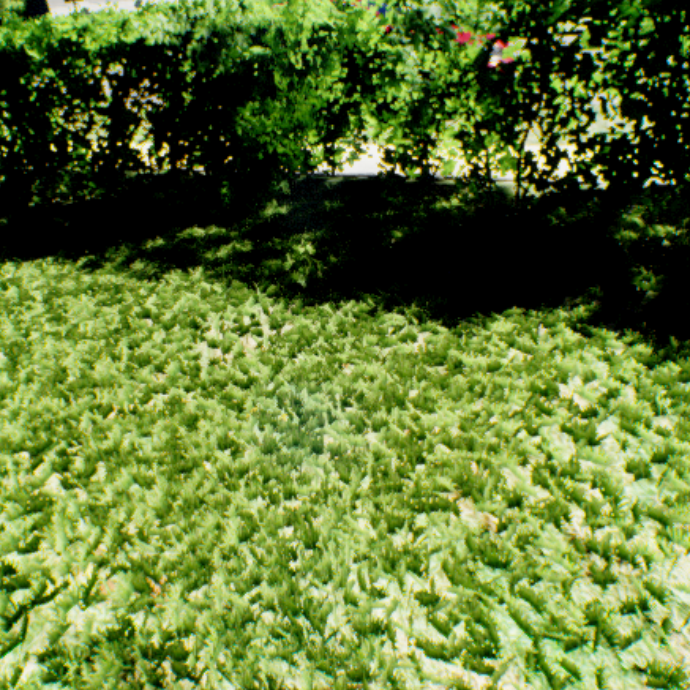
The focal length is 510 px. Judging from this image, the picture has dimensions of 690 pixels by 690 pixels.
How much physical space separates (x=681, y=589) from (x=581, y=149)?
2868 mm

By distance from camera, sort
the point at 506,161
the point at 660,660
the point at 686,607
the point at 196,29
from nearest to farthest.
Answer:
the point at 660,660 < the point at 686,607 < the point at 196,29 < the point at 506,161

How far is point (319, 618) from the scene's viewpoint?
1.80 metres

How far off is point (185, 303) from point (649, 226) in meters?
3.54

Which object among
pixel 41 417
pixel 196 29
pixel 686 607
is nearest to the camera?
pixel 686 607

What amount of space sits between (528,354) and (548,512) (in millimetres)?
1046

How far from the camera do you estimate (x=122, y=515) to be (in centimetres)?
210

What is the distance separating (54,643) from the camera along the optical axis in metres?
1.77

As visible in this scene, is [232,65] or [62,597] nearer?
[62,597]

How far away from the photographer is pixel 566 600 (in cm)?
178

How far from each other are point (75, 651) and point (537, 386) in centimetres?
218

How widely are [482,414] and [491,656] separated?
996 millimetres

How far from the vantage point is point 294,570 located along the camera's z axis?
1913mm

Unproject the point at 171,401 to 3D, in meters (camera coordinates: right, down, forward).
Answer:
(-0.93, 0.29, 2.65)

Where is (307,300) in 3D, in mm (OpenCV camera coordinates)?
(-263, -309, 3337)

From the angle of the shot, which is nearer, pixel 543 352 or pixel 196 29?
pixel 543 352

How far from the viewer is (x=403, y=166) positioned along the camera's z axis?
425cm

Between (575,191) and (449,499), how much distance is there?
261 centimetres

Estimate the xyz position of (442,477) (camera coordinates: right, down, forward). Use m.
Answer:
(0.39, 0.53, 2.17)

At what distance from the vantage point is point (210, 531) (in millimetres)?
2028

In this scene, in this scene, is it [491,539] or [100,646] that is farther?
[491,539]

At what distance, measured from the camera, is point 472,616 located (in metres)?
1.78

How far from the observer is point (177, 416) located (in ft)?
8.28
